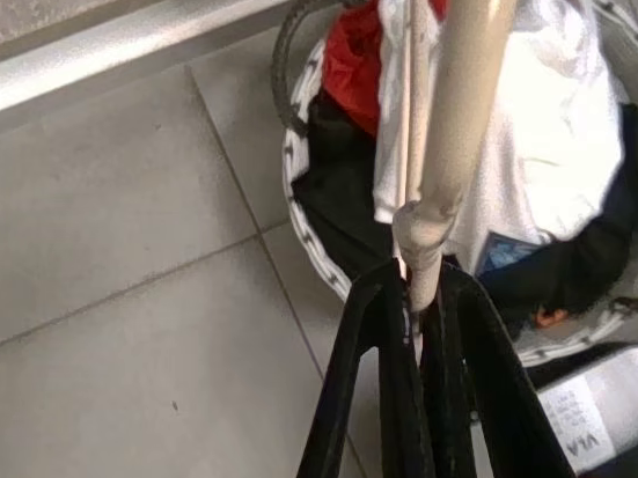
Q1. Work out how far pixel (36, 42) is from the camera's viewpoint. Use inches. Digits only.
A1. 29.0

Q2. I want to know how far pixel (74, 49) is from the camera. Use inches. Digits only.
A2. 34.2

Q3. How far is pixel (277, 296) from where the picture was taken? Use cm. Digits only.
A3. 99.4

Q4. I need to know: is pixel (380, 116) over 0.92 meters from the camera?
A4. No.

